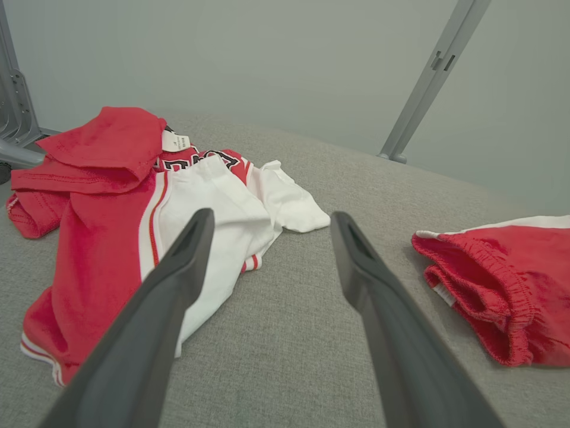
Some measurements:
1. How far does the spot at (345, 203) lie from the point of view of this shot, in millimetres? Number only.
328
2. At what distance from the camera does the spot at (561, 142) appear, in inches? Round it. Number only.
29
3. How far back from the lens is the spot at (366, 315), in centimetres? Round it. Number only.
8
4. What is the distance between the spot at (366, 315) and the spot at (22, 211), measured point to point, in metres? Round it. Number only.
0.28
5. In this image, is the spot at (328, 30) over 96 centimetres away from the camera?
No
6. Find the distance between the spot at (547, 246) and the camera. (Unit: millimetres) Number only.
270
